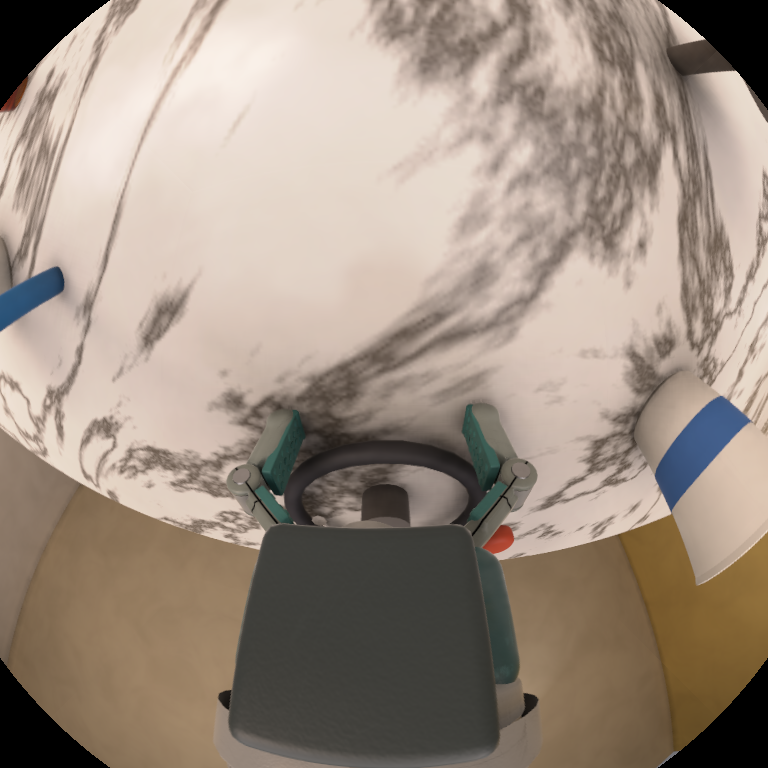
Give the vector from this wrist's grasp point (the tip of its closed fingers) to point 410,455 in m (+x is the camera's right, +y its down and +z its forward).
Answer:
(0.012, 0.013, -0.009)

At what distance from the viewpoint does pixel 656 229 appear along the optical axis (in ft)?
0.215

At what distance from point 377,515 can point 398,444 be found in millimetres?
44

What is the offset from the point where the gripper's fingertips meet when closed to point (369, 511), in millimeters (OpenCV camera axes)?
(-6, 49, 13)

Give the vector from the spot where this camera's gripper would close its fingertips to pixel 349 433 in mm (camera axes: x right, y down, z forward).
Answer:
(-14, 7, 4)

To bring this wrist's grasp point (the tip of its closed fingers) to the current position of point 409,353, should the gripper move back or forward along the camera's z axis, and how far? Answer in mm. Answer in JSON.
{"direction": "back", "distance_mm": 18}

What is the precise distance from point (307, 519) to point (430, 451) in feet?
0.284

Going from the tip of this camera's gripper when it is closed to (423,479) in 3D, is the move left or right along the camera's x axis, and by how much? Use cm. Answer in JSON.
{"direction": "right", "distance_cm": 2.2}

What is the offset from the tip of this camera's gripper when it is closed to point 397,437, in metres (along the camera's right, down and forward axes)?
(0.007, 0.009, 0.005)

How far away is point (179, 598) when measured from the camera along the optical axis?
1.093 metres

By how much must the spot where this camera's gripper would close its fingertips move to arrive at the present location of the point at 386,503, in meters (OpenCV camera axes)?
(0.002, 0.045, 0.014)

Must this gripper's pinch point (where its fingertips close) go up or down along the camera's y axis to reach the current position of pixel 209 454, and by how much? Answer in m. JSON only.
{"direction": "down", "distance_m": 0.024}

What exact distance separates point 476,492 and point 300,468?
83 millimetres

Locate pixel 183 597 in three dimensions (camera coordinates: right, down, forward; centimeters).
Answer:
(-126.5, 134.7, 110.9)

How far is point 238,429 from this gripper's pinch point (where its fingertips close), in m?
0.069

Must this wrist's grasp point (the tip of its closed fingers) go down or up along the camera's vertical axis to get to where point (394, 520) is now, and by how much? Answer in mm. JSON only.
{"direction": "down", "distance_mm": 52}

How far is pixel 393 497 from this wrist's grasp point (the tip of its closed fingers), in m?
0.047

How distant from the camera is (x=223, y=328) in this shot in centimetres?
9.4

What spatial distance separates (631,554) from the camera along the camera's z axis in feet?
5.018

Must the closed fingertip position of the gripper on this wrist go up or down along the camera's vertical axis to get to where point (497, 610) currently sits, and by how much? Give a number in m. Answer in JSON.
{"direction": "down", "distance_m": 0.029}
